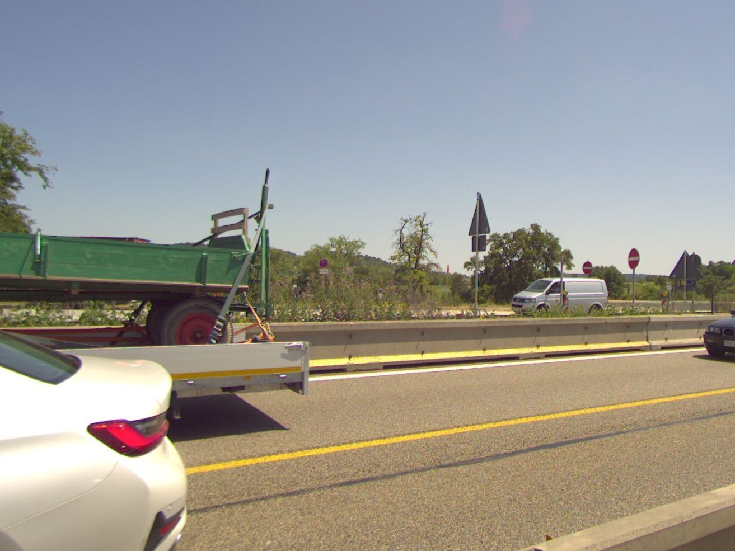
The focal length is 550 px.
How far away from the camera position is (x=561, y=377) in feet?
28.7

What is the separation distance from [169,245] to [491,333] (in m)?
7.35

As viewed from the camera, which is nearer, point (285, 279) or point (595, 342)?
point (285, 279)

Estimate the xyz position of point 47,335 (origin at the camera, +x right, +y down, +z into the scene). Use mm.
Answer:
(-1311, 238, 2275)

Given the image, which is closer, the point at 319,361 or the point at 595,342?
the point at 319,361

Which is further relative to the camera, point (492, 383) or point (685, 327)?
point (685, 327)

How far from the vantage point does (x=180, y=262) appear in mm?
5361

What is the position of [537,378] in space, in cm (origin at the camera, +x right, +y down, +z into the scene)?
(265, 155, 854)

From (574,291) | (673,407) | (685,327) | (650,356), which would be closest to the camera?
(673,407)

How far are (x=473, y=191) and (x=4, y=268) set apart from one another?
37.3 ft

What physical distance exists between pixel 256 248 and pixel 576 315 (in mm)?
8449

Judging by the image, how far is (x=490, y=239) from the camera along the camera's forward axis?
77.7 meters

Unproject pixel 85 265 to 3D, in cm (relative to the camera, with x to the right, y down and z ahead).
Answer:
(-252, -9, 497)

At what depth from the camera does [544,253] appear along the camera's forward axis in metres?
73.4

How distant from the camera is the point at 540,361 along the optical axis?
10466 mm

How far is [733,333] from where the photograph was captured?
11.7 m

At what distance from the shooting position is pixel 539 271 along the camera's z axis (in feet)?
235

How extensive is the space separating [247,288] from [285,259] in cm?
56

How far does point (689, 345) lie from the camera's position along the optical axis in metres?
13.3

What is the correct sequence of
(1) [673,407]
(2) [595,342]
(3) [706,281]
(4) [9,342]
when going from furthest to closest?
1. (3) [706,281]
2. (2) [595,342]
3. (1) [673,407]
4. (4) [9,342]

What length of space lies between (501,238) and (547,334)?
68900mm

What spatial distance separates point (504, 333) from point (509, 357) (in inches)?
21.8

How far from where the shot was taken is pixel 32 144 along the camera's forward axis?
44477 millimetres
